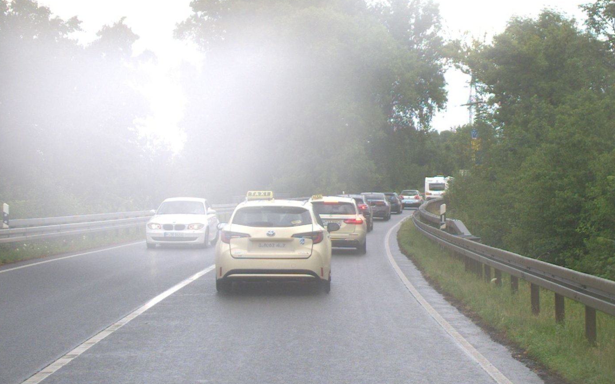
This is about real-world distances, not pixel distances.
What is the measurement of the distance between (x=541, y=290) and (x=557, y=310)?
2.63 m

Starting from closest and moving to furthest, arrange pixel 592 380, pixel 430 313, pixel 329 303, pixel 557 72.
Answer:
pixel 592 380, pixel 430 313, pixel 329 303, pixel 557 72

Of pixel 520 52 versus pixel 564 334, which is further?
pixel 520 52

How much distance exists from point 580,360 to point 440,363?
1.40 meters

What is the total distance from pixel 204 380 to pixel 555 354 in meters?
3.25

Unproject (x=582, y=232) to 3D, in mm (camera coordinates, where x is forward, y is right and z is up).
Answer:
(25111, 4582, -675)

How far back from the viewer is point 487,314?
18870 millimetres

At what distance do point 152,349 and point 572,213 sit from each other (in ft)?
40.0

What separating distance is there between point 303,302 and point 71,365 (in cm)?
832

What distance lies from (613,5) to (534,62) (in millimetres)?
9730

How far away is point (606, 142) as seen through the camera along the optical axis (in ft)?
80.5

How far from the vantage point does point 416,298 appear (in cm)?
2205

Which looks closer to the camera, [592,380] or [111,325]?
[592,380]

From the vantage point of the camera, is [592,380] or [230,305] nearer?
[592,380]

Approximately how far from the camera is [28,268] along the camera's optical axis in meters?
29.8

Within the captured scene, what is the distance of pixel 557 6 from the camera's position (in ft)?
186

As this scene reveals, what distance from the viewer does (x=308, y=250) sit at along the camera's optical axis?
2211 cm

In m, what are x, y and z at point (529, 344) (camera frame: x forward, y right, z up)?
(15.04, 2.22, -1.51)

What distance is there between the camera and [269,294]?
22701mm

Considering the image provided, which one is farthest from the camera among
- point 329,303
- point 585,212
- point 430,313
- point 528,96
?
point 528,96

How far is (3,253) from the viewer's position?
32.8 meters

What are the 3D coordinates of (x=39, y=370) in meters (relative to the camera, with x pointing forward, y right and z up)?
(12.82, -2.28, -1.51)

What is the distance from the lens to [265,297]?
22.4 meters
